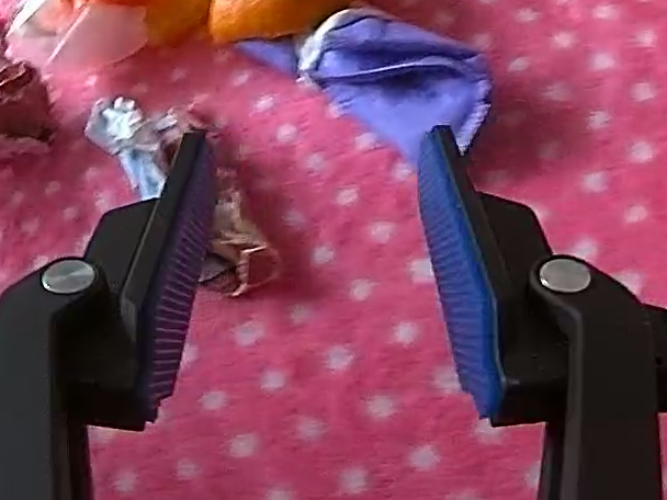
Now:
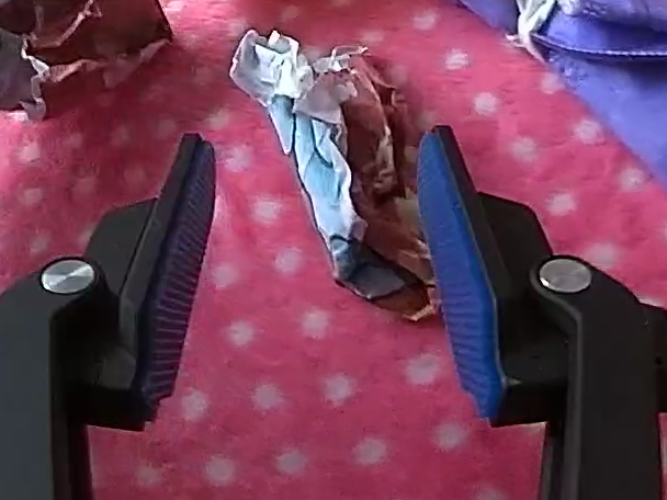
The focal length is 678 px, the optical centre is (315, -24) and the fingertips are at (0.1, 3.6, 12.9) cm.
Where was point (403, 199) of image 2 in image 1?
[219, 209]
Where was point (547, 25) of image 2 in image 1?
[319, 64]
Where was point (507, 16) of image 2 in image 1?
[291, 63]
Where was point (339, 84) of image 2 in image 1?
[159, 125]
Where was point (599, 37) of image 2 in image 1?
[352, 64]
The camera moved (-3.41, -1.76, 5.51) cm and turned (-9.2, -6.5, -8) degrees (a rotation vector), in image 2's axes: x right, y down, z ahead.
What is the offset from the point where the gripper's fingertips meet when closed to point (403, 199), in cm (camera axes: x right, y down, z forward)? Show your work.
In image 1: (219, 209)
Lens distortion: too large to triangulate
Depth ~ 14.7 cm
Right of the camera ~ 2.0 cm
Down from the camera ~ 5.1 cm
Offset = (right, down, depth) - fingertips = (2.0, 5.1, 14.7) - (0.1, 3.6, 12.9) = (1.9, 1.5, 1.8) cm
Between the fingers? no
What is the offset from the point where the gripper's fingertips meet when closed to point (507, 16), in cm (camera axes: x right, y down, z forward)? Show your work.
In image 1: (291, 63)
Lens distortion: small
With the camera's turn undone = (291, 63) rotated by (9.2, 6.5, 8) degrees = (364, -45)
Parallax in x = 364 - 507 = -143 px
Pixels from centre = 364 - 315 = 49 px
Depth = (focal length * move right - pixels from centre * move ahead) / parallax = (678 * (-3.41) - 49 * 5.51) / (-143) = (-2311.98 - 269.99) / (-143) = -2581.97 / (-143) = 18.1 cm
Right of the camera ~ 5.3 cm
Down from the camera ~ 1.1 cm
Offset = (right, down, depth) - fingertips = (5.3, 1.1, 18.1) - (0.1, 3.6, 12.9) = (5.2, -2.5, 5.2) cm
Between the fingers? no
